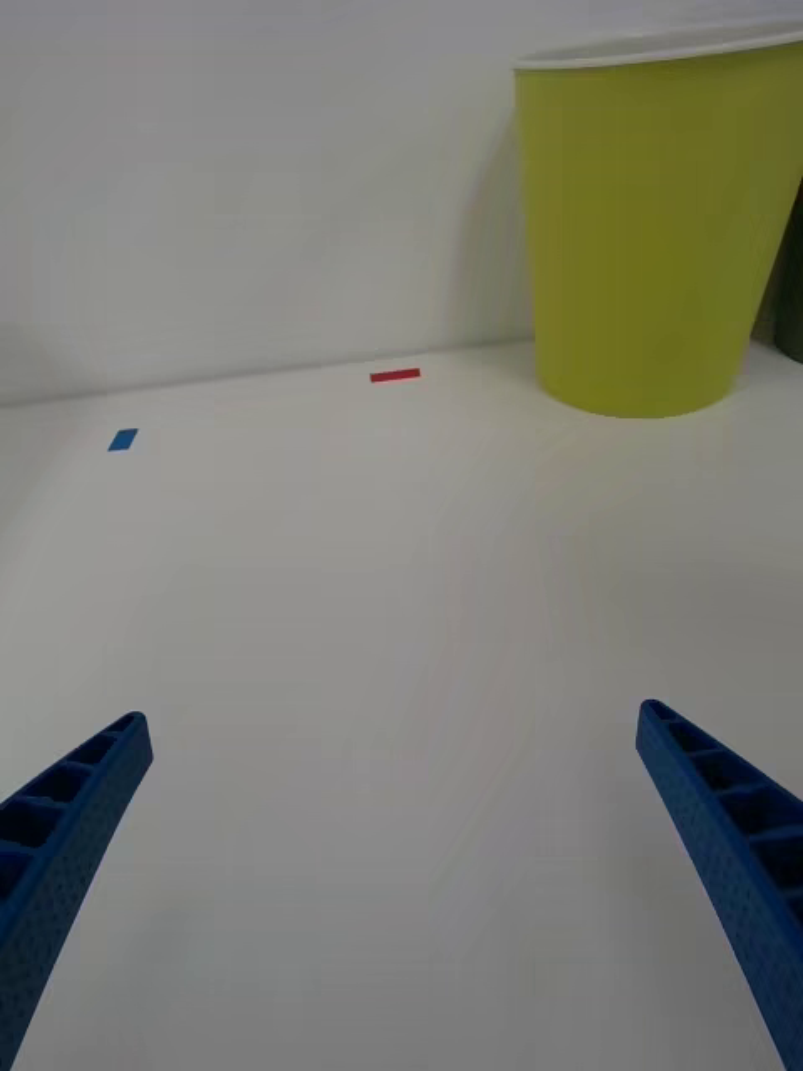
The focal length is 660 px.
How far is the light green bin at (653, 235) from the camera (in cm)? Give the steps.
Physical size ≈ 23.4 cm
Edges: (657, 54), (685, 414)
Apparent size = √((685 - 657)² + (414 - 54)²) = 361 px
Distance = focal length × physical size / apparent size = 660 × 23.4 / 361 = 42.8 cm
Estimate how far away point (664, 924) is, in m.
0.225
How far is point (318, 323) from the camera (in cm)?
61.3
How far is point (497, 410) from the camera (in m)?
0.528
